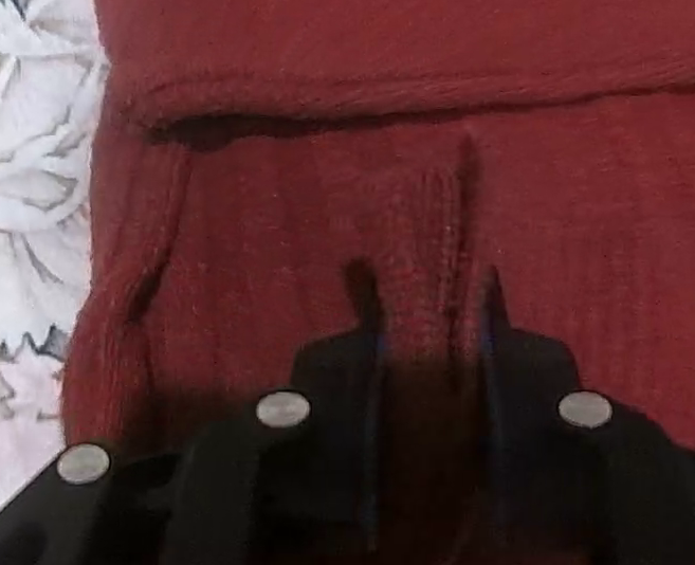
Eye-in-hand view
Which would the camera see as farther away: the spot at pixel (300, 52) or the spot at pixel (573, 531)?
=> the spot at pixel (300, 52)
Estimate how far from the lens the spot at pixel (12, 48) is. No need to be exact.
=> approx. 18 centimetres
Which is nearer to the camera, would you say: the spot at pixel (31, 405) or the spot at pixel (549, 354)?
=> the spot at pixel (549, 354)
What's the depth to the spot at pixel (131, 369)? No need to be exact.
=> approx. 15 centimetres
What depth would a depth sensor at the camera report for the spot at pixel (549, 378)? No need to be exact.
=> approx. 8 centimetres
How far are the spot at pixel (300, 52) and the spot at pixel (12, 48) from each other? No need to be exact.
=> approx. 10 centimetres
